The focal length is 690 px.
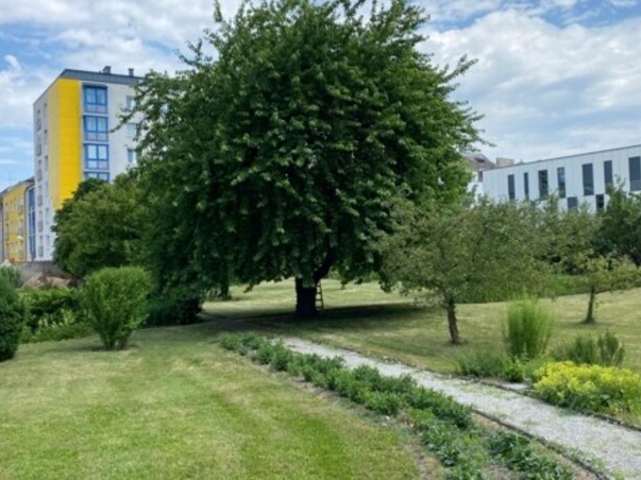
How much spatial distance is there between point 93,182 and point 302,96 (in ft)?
139

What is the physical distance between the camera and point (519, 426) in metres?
6.25

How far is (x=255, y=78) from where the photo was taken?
53.6ft

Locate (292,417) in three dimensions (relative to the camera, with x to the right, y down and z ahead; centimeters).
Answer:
(-27, 177, 684)

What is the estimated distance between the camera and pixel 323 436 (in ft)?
20.0

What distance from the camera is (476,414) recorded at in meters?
6.72

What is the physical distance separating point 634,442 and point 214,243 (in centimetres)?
1232

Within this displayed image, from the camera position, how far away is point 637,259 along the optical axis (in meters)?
28.1

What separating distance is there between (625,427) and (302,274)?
11.1 meters

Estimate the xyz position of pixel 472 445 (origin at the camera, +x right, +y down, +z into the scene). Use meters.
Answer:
(1.21, 1.64, 5.46)

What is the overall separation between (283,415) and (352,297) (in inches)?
863

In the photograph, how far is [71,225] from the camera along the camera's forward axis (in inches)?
1618

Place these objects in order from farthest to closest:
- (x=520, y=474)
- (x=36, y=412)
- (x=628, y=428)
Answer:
(x=36, y=412)
(x=628, y=428)
(x=520, y=474)

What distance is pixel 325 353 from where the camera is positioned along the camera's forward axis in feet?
39.2

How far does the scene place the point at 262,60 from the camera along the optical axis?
51.8 ft

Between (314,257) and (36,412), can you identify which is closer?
(36,412)

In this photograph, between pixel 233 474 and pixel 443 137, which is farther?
pixel 443 137

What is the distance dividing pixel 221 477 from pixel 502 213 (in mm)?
8905

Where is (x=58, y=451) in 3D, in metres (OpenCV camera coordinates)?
(-2.22, 1.80, 5.89)

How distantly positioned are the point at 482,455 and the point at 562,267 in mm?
13368

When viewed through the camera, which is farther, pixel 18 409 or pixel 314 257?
pixel 314 257

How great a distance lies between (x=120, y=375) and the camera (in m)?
10.2

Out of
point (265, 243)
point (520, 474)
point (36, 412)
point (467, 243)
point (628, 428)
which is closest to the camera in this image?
point (520, 474)
